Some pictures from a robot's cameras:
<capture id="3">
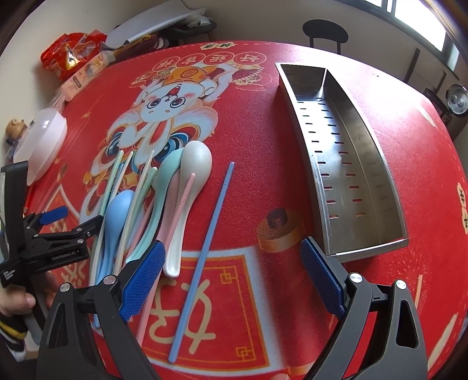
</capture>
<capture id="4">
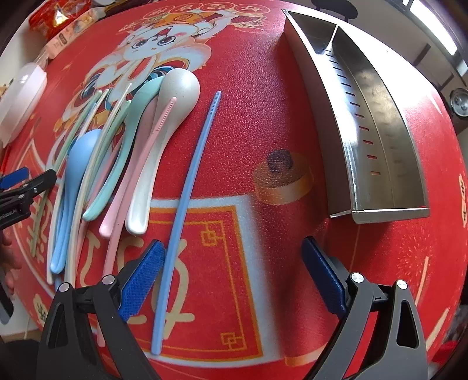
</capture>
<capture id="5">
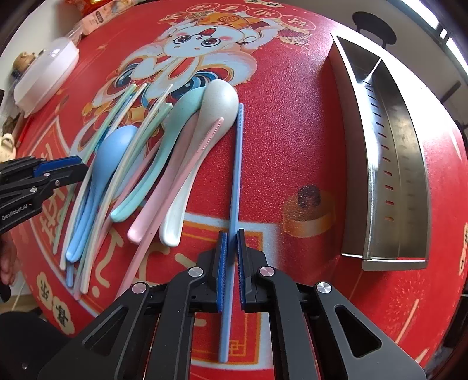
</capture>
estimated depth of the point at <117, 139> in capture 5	5.4 inches
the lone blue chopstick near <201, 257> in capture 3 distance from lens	6.3 inches
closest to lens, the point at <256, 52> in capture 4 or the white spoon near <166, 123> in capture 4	the white spoon near <166, 123> in capture 4
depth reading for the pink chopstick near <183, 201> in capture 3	6.3 inches
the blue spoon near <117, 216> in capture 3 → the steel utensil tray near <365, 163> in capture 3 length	11.7 inches
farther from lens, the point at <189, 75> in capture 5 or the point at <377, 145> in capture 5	the point at <189, 75> in capture 5
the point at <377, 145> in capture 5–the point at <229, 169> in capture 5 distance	6.4 inches
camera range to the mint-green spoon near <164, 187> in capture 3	7.0 inches
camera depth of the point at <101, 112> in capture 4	5.9 inches
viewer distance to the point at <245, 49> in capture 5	7.1 inches
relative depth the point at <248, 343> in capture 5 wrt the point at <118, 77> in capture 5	-2.9 inches
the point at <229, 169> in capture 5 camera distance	5.6 inches
